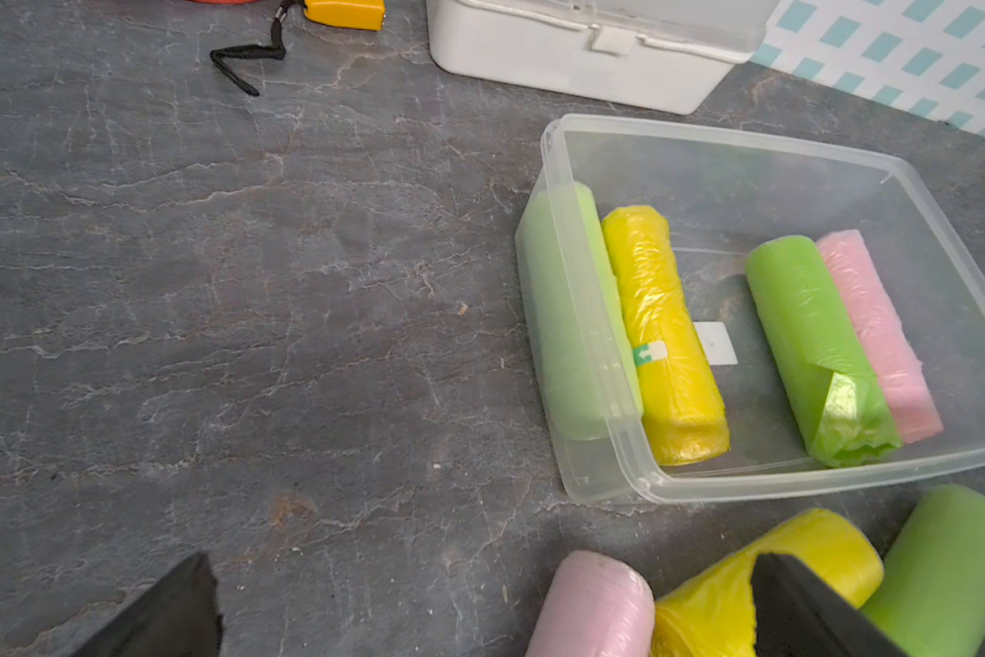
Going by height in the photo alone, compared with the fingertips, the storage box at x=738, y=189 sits higher.
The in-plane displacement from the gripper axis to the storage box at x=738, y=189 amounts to 7.2 in right and 1.1 in down.
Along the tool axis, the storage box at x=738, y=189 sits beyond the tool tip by 12.2 in.
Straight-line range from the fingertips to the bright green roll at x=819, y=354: 13.2 in.
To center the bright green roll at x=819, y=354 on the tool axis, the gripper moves 8.6 in right and 4.2 in down.
